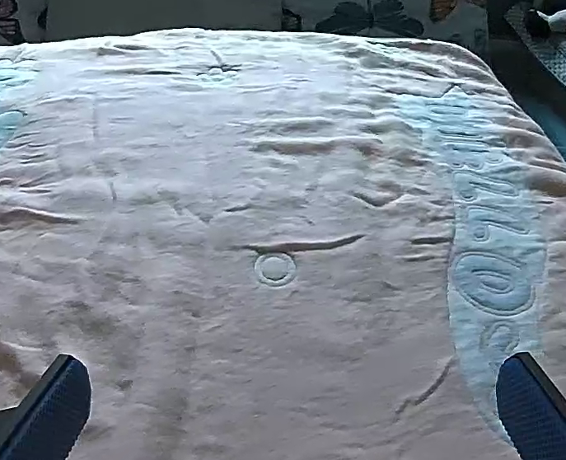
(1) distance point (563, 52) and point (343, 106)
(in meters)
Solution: 1.011
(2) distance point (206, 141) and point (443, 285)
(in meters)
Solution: 0.221
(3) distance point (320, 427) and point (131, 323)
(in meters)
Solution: 0.116
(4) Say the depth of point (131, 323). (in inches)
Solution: 10.5
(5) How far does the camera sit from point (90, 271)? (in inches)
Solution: 11.6
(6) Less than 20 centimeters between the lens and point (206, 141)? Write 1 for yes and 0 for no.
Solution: 0
